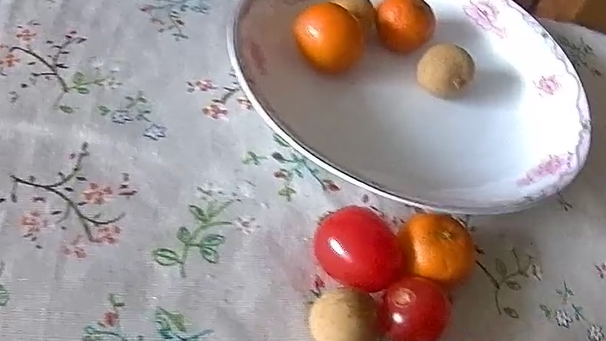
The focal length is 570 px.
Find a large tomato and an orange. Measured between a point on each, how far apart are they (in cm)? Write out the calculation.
Large tomato: pixel (356, 245), depth ≈ 21.4 cm
Orange: pixel (326, 33), depth ≈ 25.6 cm
Offset across the image ≈ 10.2 cm
Depth offset = 25.6 - 21.4 = 4.2 cm
Straight-line distance = √(offset across the image² + depth offset²) = √(10.2² + 4.2²) = 11.0 cm
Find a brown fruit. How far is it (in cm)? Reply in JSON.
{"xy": [445, 68], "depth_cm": 26.9}
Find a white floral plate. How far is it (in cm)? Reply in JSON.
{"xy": [503, 146], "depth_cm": 27.9}
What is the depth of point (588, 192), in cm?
29.0
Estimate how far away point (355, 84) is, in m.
0.278
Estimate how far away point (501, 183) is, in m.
0.259
